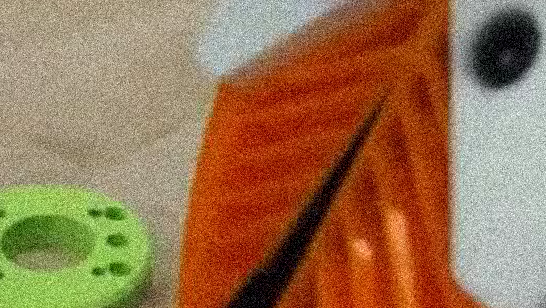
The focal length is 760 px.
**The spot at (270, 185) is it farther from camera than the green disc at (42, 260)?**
Nope.

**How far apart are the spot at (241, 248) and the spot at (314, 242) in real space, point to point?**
Approx. 0.025 m.

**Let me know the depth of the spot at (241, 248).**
Approx. 0.154 m.

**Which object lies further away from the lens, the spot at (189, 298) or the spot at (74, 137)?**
The spot at (74, 137).

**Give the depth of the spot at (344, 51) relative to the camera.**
Approx. 0.146 m.

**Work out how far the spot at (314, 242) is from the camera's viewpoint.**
Approx. 0.134 m.

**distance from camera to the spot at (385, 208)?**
Approx. 0.127 m.

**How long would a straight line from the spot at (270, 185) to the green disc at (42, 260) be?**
Approx. 0.253 m.

